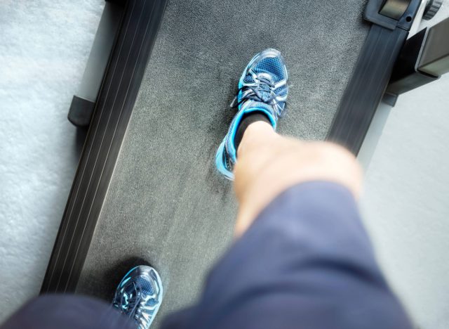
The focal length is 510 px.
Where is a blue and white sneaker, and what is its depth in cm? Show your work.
Pixel: (253, 100)
Endpoints: (221, 173), (278, 52)
Apparent size = √((278 − 221)² + (173 − 52)²) = 134 px
Physical size ≈ 28.5 cm
Depth = focal length × physical size ÷ apparent size = 510 × 28.5 ÷ 134 = 108.5 cm
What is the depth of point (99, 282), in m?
1.108
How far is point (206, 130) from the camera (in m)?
1.093
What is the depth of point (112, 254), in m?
1.102
